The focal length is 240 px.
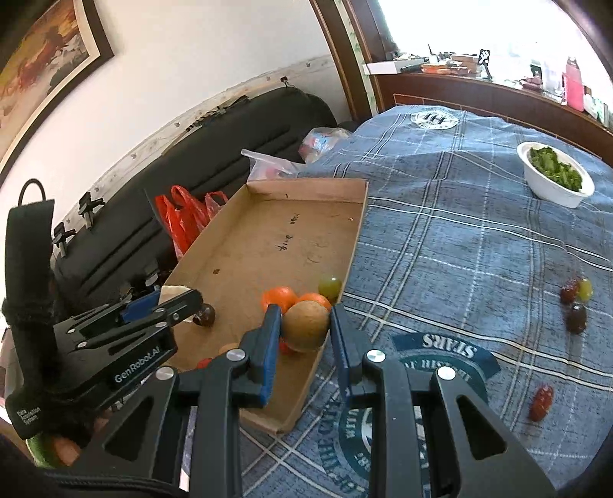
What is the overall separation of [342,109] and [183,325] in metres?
1.548

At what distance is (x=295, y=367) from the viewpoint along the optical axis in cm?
18.8

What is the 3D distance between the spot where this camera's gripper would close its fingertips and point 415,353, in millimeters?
109

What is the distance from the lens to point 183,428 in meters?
0.050

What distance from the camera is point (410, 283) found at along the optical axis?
0.213 metres

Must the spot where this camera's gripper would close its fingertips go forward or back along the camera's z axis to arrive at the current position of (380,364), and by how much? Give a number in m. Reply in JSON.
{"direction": "back", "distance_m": 0.061}

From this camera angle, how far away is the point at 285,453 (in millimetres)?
137

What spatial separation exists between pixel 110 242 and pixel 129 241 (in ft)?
0.396

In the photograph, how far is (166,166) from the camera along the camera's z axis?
907 mm

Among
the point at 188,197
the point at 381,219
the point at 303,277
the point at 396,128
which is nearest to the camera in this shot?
the point at 303,277

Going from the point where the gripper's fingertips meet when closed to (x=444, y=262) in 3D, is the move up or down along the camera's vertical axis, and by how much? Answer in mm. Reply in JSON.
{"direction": "up", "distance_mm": 26}

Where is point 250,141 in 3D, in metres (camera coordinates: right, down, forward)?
(-0.255, -0.531, 1.022)

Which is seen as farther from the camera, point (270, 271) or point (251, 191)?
point (251, 191)

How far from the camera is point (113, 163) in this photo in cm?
89.2

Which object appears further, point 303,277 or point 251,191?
point 251,191

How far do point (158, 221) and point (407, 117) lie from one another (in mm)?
1049

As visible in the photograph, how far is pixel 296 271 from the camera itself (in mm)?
262

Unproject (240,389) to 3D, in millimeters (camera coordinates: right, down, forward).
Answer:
(-19, 42, 62)

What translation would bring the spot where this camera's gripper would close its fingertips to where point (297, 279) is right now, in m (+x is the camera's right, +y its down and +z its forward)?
(-0.007, -0.007, 0.125)

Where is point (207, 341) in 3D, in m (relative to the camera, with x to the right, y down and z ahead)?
(-0.104, 0.096, 0.226)

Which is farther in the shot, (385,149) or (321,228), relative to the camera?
(385,149)

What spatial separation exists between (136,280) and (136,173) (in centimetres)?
57.5

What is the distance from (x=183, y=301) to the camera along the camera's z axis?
6.20 inches

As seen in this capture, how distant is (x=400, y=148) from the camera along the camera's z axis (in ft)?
1.296

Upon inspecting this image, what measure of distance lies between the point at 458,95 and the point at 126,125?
5.001 feet

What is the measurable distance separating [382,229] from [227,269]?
7.96 inches

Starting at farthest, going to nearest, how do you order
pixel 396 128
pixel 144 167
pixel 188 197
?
pixel 144 167 > pixel 188 197 > pixel 396 128
